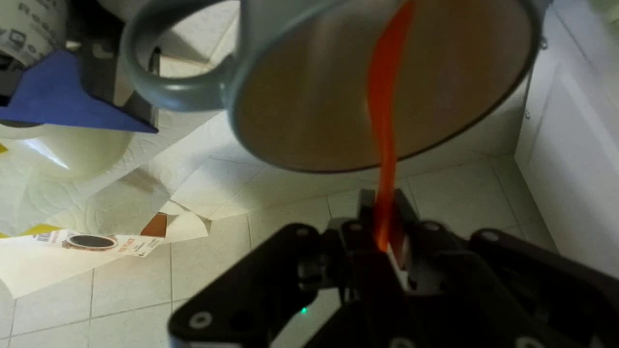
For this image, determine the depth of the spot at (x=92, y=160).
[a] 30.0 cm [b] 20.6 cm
b
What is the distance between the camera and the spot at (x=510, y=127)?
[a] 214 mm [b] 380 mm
b
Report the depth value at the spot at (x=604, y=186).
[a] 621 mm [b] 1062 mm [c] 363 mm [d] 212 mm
d
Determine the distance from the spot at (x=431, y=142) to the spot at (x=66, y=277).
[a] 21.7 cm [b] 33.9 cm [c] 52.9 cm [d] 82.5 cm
c
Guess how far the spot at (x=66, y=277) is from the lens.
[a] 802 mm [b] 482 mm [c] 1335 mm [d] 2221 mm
b
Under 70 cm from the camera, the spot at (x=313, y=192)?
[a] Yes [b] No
a
